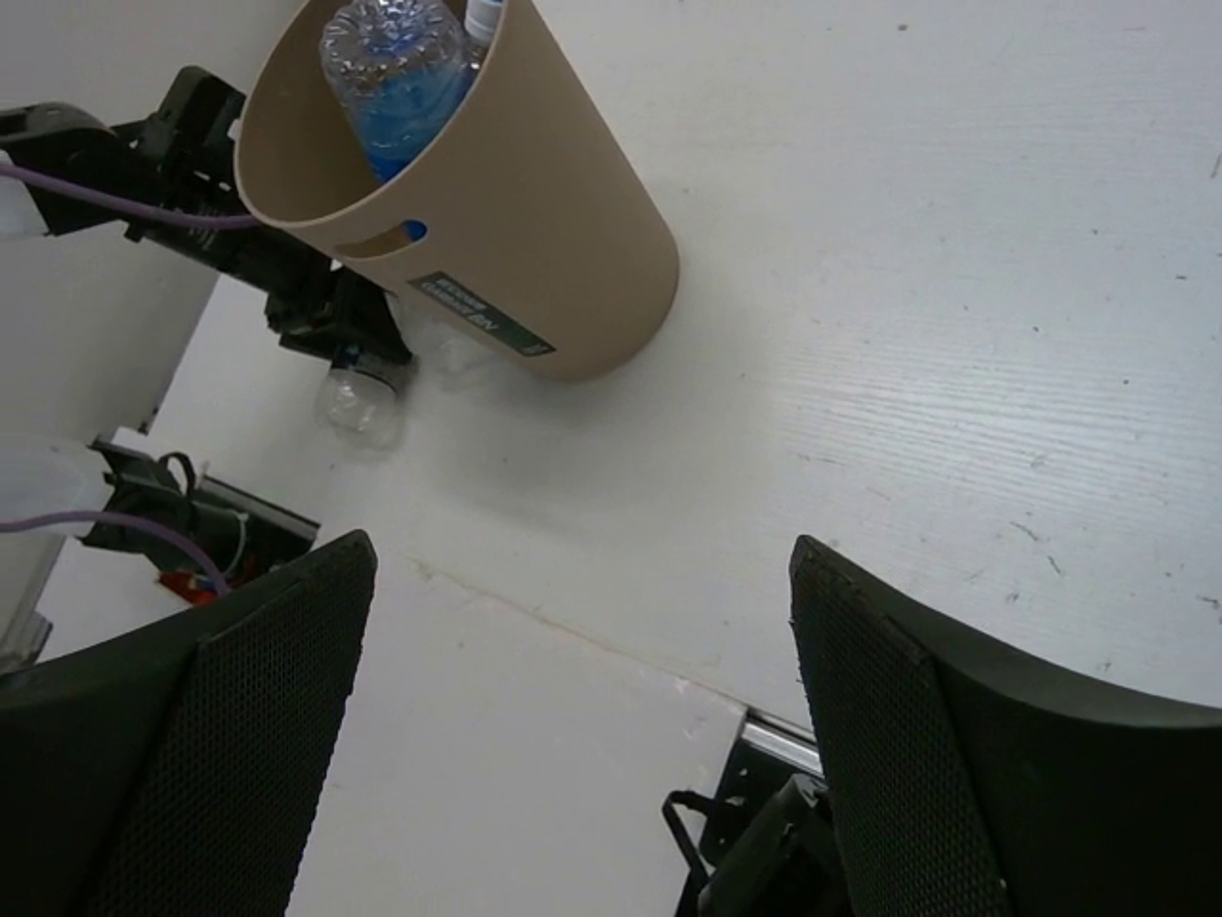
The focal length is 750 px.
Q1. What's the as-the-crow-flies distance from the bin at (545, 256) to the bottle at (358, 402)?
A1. 27.2 cm.

